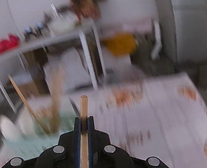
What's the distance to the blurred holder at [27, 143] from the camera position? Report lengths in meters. 0.221
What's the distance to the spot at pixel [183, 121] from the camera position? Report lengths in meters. 0.357
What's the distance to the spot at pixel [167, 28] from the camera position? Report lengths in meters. 1.653
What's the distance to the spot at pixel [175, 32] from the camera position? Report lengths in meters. 1.445
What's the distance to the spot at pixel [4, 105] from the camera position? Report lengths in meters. 1.665
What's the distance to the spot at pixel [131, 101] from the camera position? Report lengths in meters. 0.493
